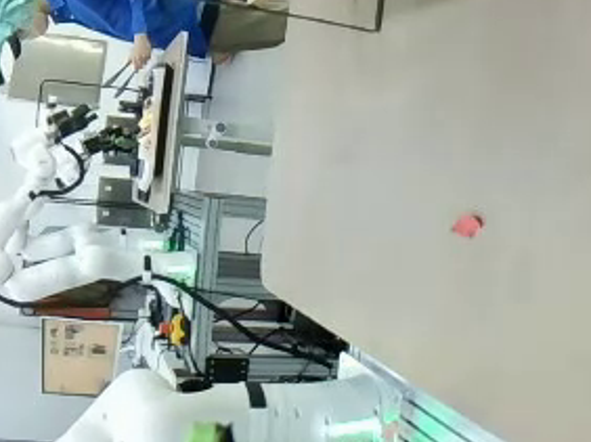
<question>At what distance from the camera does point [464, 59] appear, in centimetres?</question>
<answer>67.4 centimeters</answer>
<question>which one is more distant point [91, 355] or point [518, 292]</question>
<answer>point [91, 355]</answer>
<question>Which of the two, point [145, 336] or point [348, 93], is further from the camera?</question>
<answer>point [145, 336]</answer>
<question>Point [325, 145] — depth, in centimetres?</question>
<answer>102.1 centimeters</answer>
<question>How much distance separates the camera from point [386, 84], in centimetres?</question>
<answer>84.3 centimeters</answer>
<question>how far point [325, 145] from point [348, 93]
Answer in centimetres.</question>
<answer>9.3 centimeters</answer>
